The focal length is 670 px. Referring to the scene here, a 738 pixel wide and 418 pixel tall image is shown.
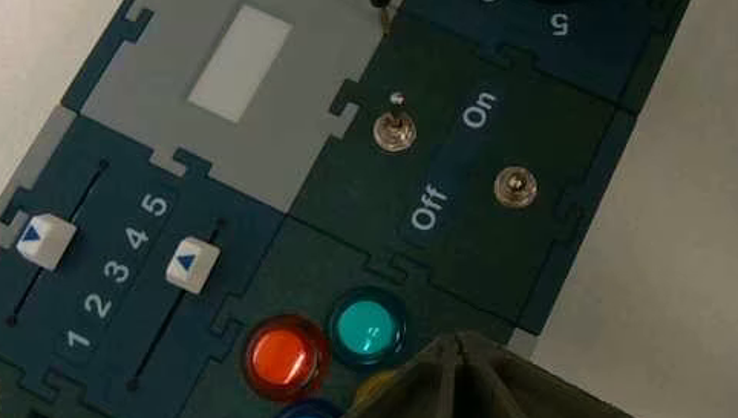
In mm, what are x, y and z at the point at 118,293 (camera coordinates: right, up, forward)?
(-98, -34, 267)

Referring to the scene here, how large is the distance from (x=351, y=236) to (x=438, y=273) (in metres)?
0.04

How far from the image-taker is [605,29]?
274 millimetres

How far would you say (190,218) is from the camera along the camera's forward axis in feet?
0.89

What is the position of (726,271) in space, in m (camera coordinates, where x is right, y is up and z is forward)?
(0.184, -0.032, 0.326)

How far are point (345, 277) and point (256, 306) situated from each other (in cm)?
3.6

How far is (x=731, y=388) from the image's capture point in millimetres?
312

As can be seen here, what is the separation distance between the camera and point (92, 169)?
0.28 meters

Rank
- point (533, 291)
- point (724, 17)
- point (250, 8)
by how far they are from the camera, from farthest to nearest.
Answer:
1. point (724, 17)
2. point (250, 8)
3. point (533, 291)

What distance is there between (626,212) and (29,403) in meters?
0.29

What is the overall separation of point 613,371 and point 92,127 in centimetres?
26.4

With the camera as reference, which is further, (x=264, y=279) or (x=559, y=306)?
(x=559, y=306)

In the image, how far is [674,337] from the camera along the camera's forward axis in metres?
0.32

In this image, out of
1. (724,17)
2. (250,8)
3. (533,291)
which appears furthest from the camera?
(724,17)

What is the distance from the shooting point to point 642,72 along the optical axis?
0.27 metres

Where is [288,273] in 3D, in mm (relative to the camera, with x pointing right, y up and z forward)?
(-31, -25, 262)

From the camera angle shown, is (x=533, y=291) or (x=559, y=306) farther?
(x=559, y=306)

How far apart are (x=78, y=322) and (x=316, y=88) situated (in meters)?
0.13

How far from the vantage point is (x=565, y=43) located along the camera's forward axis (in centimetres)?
27.4

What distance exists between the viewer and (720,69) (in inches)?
13.81

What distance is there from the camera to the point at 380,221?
0.26 metres

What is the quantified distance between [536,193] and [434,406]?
17.5 cm
